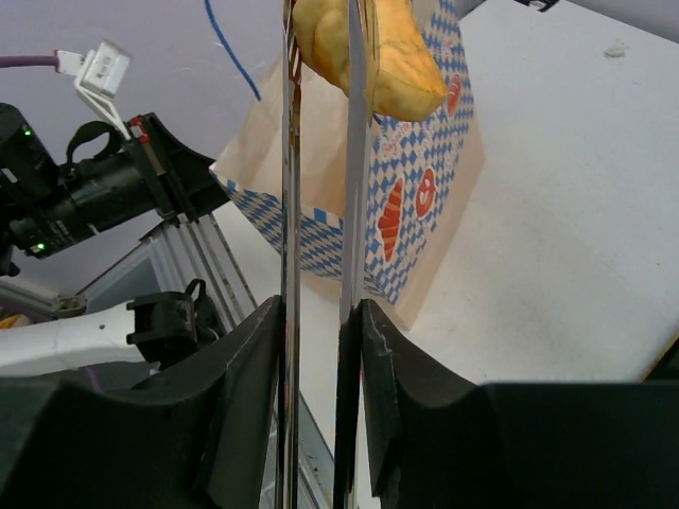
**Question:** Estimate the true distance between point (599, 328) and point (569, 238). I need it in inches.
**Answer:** 5 inches

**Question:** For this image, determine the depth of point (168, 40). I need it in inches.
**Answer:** 23 inches

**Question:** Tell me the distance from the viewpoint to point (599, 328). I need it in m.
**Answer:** 0.45 meters

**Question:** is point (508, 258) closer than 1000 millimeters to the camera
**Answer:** yes

